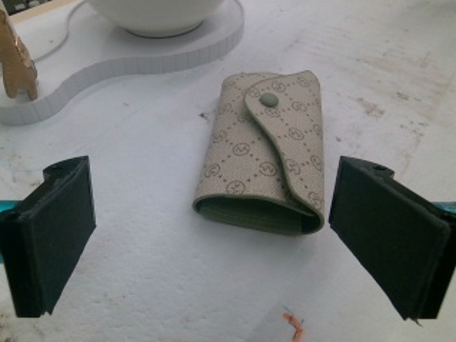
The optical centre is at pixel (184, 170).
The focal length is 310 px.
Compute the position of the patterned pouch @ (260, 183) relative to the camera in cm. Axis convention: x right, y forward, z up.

[3.5, 14.2, -0.6]

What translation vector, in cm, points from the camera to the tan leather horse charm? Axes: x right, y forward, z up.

[-10.3, 17.7, 6.9]

